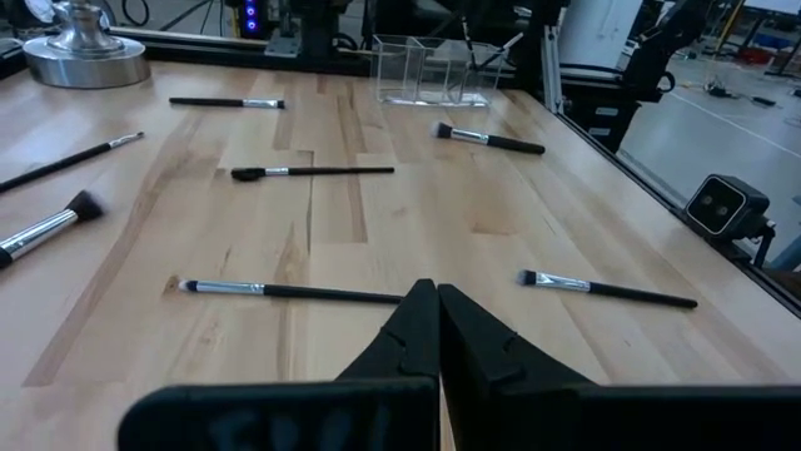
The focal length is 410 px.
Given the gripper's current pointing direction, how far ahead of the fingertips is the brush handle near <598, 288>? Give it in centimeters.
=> roughly 17.6 centimeters
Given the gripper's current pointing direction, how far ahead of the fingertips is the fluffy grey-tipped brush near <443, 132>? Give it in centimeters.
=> roughly 42.4 centimeters
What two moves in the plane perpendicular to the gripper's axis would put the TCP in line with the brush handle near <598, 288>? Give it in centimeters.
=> 13.7 centimeters right, 9.2 centimeters down
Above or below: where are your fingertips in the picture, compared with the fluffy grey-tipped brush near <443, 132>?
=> below
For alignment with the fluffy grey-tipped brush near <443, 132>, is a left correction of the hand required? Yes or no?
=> no
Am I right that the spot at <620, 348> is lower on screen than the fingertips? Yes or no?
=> yes
